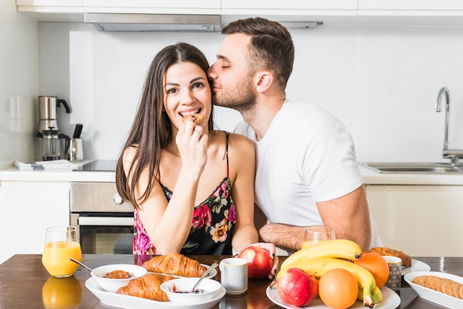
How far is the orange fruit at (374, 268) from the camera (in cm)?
115.3
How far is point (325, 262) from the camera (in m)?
1.130
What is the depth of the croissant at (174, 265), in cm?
126.2
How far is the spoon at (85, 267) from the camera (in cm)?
127.6
